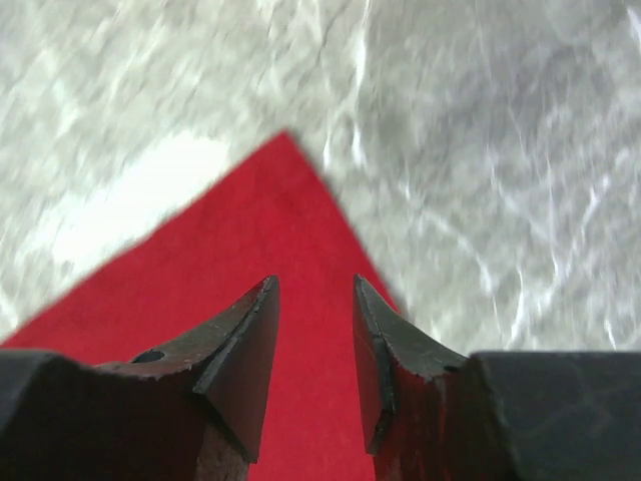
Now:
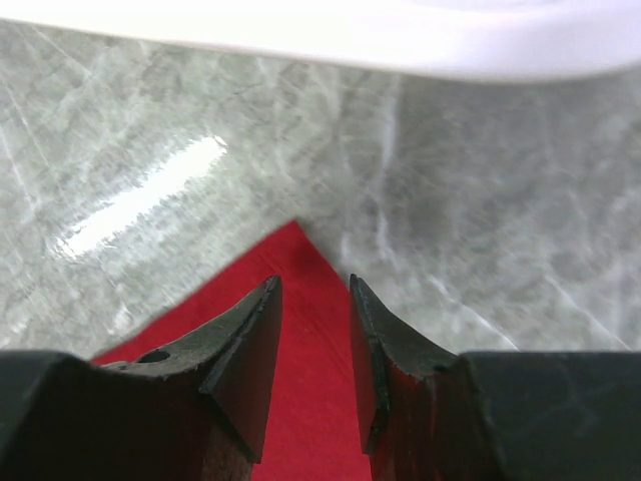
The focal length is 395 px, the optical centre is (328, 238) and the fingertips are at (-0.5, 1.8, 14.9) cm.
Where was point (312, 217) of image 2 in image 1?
[299, 127]
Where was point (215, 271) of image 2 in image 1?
[206, 185]
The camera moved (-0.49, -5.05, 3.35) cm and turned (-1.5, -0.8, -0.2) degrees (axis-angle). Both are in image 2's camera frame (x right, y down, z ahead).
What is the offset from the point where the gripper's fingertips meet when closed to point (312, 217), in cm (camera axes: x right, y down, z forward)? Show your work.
In image 1: (299, 127)
Lens distortion: small
Corrected for the turn = (299, 127) rotated by (1.5, 0.8, 0.2) degrees = (305, 116)
Disparity in y = 116 - 217 = -101 px
Pixels from centre = 116 - 238 = -122 px
Depth = (focal length * move down - pixels from centre * move ahead) / disparity = (395 * (-5.05) - (-122) * 3.35) / (-101) = (-1994.75 - (-408.7)) / (-101) = -1586.05 / (-101) = 15.7 cm
Right of the camera = (x - centre x) * depth / focal length = (312 - 328) * 15.7 / 395 = -0.6 cm
Down from the camera = (y - centre y) * depth / focal length = (217 - 238) * 15.7 / 395 = -0.8 cm
Offset = (right, down, depth) - fingertips = (-0.6, -0.8, 15.7) - (-0.5, 1.8, 14.9) = (-0.1, -2.6, 0.8) cm
Would the fingertips close on that exact spot? no
